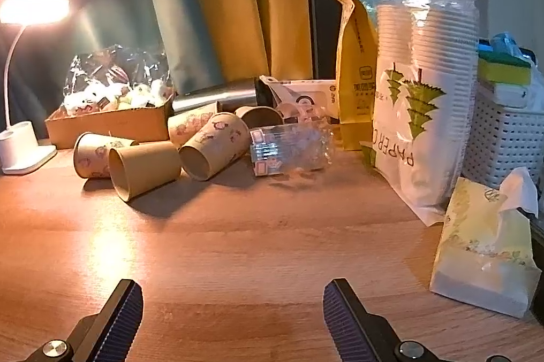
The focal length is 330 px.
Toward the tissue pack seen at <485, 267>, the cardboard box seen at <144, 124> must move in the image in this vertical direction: down.
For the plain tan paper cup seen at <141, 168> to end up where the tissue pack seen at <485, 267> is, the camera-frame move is 30 cm to the right, 9 cm down and 20 cm back.
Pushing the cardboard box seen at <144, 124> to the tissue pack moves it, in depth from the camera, closer
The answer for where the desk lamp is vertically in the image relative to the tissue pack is up.
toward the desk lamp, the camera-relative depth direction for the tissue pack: farther
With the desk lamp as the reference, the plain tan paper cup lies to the right in the picture.
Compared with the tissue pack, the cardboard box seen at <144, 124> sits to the left in the photo.
